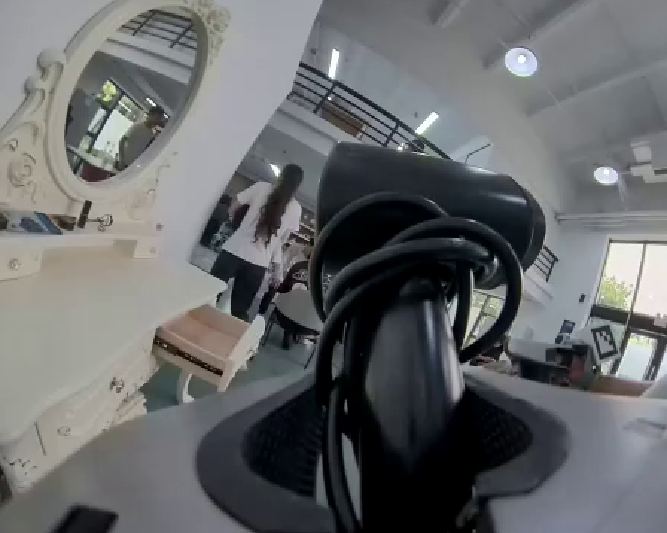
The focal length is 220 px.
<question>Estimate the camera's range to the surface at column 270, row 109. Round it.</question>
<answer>Around 142 cm.</answer>
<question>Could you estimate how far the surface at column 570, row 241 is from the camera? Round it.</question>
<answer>Maybe 395 cm.</answer>
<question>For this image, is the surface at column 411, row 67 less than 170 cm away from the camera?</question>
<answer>no</answer>
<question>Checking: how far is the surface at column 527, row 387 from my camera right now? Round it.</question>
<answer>The surface at column 527, row 387 sits about 6 cm away.</answer>
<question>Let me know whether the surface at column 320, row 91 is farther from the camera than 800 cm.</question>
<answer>no</answer>
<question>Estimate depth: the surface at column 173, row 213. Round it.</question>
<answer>The camera is 103 cm from the surface at column 173, row 213.</answer>
